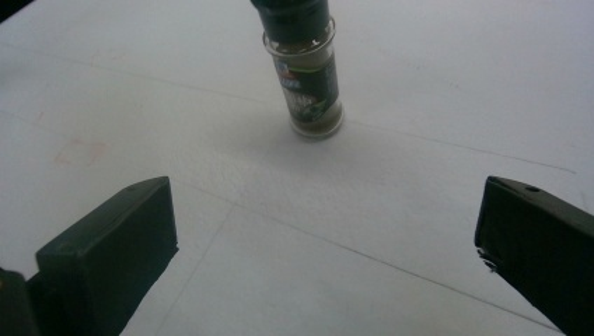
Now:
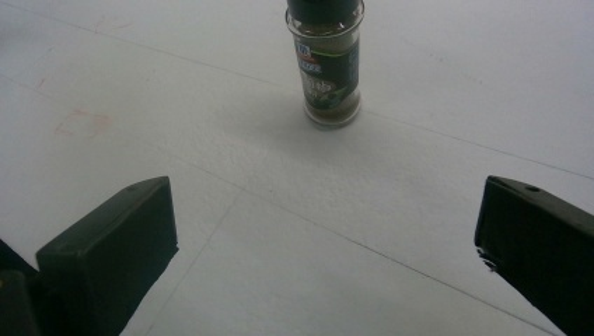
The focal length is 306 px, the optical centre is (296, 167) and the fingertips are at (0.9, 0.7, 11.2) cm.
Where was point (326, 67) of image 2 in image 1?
[304, 82]
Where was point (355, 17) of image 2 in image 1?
[327, 33]
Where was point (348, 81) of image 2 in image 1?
[327, 94]
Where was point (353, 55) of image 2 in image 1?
[330, 69]
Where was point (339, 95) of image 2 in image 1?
[321, 108]
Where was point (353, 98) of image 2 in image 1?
[335, 110]
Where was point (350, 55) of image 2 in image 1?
[327, 69]
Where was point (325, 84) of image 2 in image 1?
[306, 98]
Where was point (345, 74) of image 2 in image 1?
[323, 88]
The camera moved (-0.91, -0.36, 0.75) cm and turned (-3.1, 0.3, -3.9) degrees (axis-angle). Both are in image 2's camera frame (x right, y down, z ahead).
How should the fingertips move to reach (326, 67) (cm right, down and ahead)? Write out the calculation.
In image 1: (304, 82)
Lens distortion: small
Without the rotation = (304, 82) rotated by (3.1, -0.3, 3.9) degrees = (309, 65)
Disparity in x = 309 − 326 = -17 px
Pixels from centre = 309 − 296 = 13 px
Depth = (focal length × move right − pixels from centre × move ahead) / disparity = (306 × (-0.91) − 13 × 0.75) / (-17) = (-278.46 − 9.75) / (-17) = -288.21 / (-17) = 17.0 cm
Right of the camera = (x − centre x) × depth / focal length = (326 − 296) × 17.0 / 306 = 1.7 cm
Down from the camera = (y − centre y) × depth / focal length = (67 − 167) × 17.0 / 306 = -5.6 cm
From the fingertips = (right, down, depth) − fingertips = (1.7, -5.6, 17.0) − (0.9, 0.7, 11.2) = (0.8, -6.3, 5.8) cm
Is that point where the fingertips would close? no
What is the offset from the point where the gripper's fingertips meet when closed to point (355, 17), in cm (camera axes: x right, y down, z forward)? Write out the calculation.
In image 1: (327, 33)
Lens distortion: small
Without the rotation = (327, 33) rotated by (3.1, -0.3, 3.9) degrees = (336, 15)
Disparity in x = 336 − 355 = -19 px
Pixels from centre = 336 − 296 = 40 px
Depth = (focal length × move right − pixels from centre × move ahead) / disparity = (306 × (-0.91) − 40 × 0.75) / (-19) = (-278.46 − 30) / (-19) = -308.46 / (-19) = 16.2 cm
Right of the camera = (x − centre x) × depth / focal length = (355 − 296) × 16.2 / 306 = 3.1 cm
Down from the camera = (y − centre y) × depth / focal length = (17 − 167) × 16.2 / 306 = -7.9 cm
From the fingertips = (right, down, depth) − fingertips = (3.1, -7.9, 16.2) − (0.9, 0.7, 11.2) = (2.2, -8.6, 5.0) cm
Is that point where the fingertips would close? no
